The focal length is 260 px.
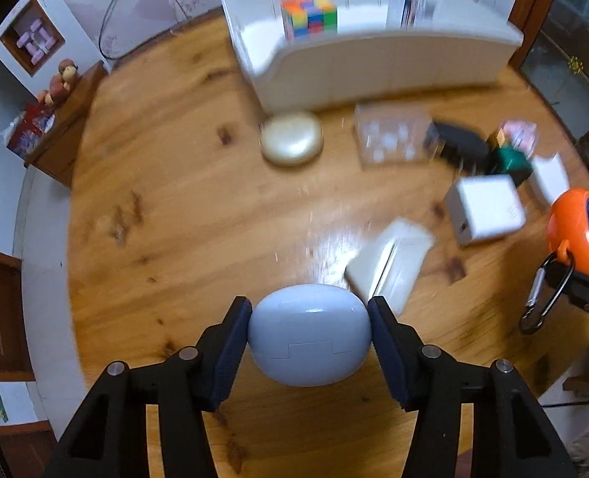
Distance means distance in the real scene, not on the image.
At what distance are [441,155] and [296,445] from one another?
0.849 feet

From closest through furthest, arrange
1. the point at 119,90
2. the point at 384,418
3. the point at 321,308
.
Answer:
the point at 321,308
the point at 384,418
the point at 119,90

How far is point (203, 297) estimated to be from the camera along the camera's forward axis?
189 mm

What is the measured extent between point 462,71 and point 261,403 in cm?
35.2

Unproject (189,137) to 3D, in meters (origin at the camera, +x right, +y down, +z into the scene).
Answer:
(-0.109, -0.103, 0.236)

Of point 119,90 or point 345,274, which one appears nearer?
point 345,274

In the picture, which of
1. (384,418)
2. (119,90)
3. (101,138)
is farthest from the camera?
(119,90)

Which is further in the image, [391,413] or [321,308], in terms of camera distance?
[391,413]

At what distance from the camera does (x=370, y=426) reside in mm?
147

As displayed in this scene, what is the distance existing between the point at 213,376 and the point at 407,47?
0.792 ft

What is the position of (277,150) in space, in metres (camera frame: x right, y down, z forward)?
(-0.014, -0.070, 0.198)

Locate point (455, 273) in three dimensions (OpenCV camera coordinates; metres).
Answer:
(0.122, 0.027, 0.169)

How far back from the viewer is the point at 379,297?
108 millimetres

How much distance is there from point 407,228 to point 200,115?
0.231m

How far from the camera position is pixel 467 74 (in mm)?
186

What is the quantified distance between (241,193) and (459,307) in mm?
196

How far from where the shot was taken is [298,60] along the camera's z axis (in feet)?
0.498

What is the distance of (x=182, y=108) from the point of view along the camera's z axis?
9.94 inches

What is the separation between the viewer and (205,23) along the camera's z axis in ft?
1.061

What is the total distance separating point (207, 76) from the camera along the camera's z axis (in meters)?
0.264

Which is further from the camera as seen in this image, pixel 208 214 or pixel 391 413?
pixel 208 214

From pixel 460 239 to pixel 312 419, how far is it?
174 mm

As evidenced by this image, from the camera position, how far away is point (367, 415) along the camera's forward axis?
0.150m
